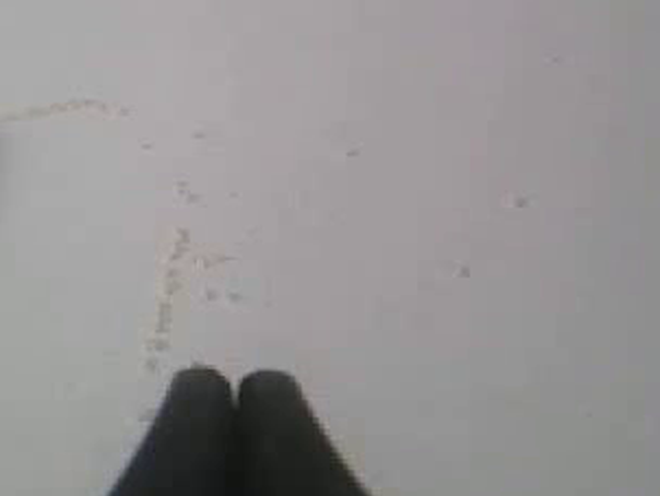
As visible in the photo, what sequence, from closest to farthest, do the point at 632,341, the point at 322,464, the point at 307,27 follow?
1. the point at 322,464
2. the point at 632,341
3. the point at 307,27

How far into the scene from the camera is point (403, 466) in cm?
31.0

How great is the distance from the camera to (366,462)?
0.312m

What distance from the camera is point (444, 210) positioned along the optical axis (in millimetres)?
385

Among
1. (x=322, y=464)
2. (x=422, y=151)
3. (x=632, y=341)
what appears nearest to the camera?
(x=322, y=464)

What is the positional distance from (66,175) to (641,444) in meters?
0.237

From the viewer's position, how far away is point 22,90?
1.561ft

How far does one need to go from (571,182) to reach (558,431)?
10.7 cm

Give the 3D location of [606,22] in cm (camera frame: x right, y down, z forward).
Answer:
(11.5, -9.4, 45.9)

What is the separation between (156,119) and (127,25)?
0.280ft

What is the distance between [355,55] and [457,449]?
20.7 centimetres

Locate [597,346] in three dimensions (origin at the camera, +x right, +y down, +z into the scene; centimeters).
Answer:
(7.9, 2.8, 33.4)

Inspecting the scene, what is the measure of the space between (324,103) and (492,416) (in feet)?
0.554

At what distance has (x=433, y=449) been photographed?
0.313 metres

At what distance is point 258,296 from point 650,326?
122 mm

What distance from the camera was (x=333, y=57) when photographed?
0.465 metres

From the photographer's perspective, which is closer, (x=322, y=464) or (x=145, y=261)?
(x=322, y=464)

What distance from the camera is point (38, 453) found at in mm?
326

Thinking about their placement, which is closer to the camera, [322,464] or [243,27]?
[322,464]

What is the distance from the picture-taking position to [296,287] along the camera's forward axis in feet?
1.200

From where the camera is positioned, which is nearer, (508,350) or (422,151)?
(508,350)

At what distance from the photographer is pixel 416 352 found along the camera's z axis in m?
0.339

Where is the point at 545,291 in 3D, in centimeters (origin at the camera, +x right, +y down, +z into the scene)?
(6.7, 1.3, 35.2)
